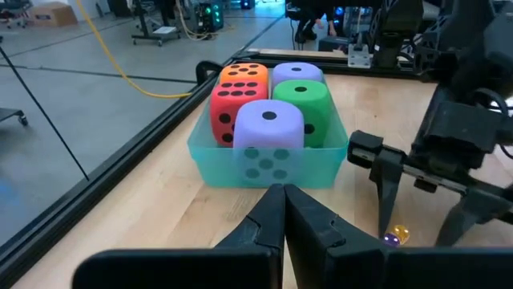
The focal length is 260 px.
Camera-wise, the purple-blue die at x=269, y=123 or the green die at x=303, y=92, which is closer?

purple-blue die

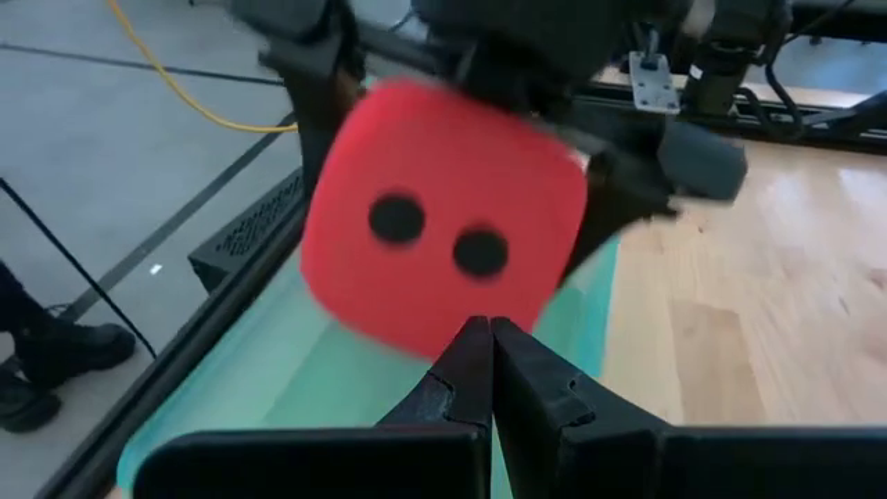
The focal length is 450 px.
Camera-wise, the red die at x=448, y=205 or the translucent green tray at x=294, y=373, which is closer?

red die

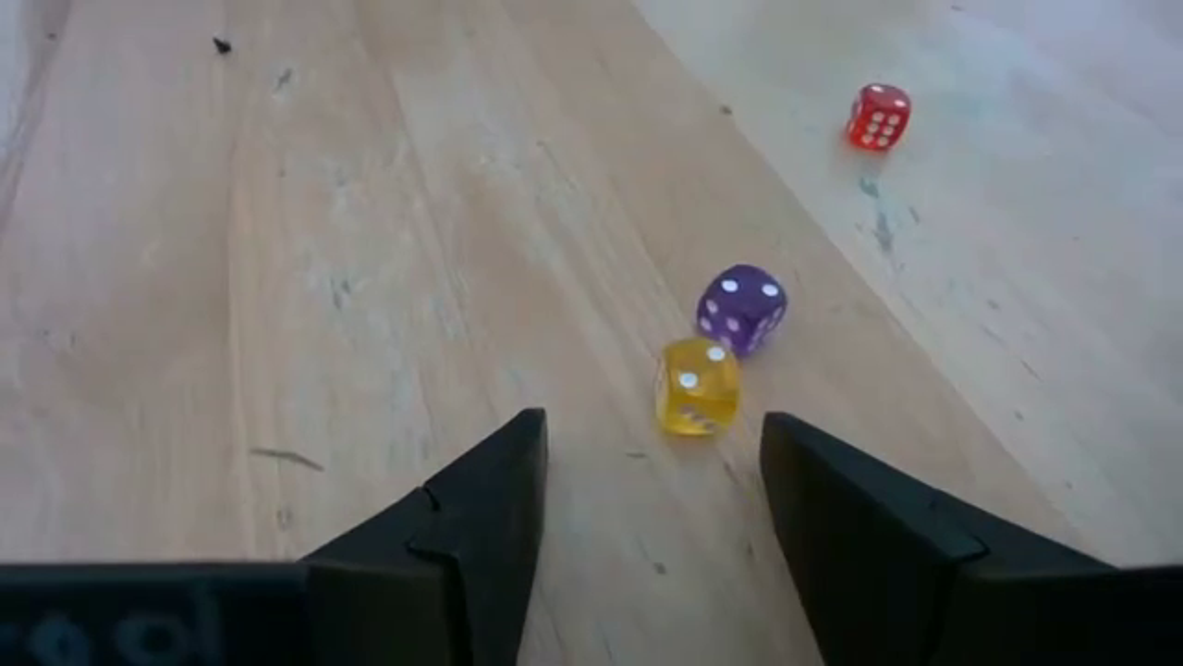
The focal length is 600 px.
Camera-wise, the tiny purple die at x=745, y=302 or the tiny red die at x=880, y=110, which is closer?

tiny purple die

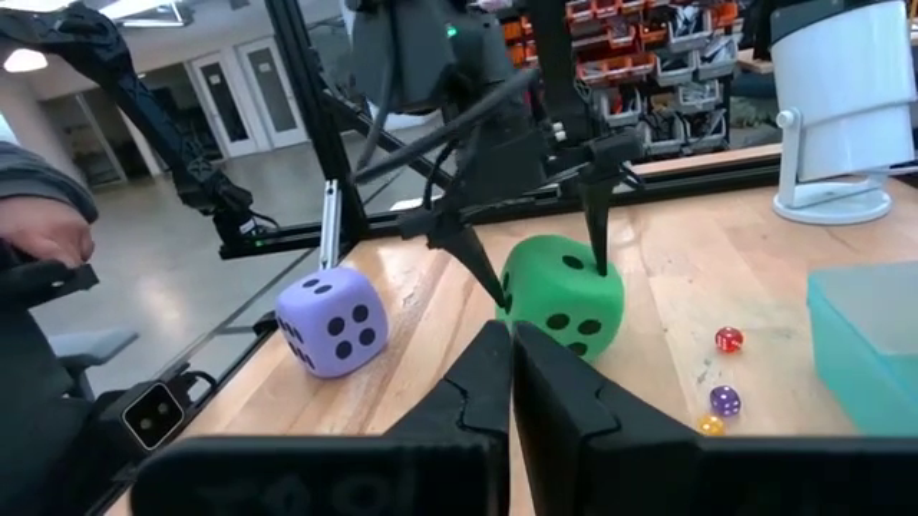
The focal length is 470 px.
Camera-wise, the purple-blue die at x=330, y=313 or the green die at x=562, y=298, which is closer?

green die

